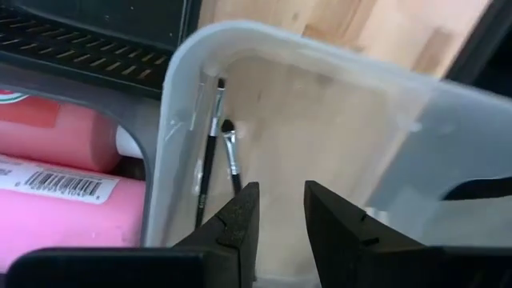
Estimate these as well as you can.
If we only count the gripper's forward direction, how far is the thin brush near (218, 108) from the fingertips?
1) 67 millimeters
2) 31 millimeters

1)

Is the gripper more to the left than the silver ferrule near (230, 135) is?
1) Yes
2) No

2)

Looking down from my wrist, is the thin brush near (218, 108) off to my left?
1) No
2) Yes

2)

which way in the cam pic up or down so the jaws face the thin brush near (218, 108)
1) down
2) up

2)

How far away from the viewer does the silver ferrule near (230, 135) sit?
1) 173 millimeters
2) 95 millimeters
3) 315 millimeters
4) 52 millimeters

1)

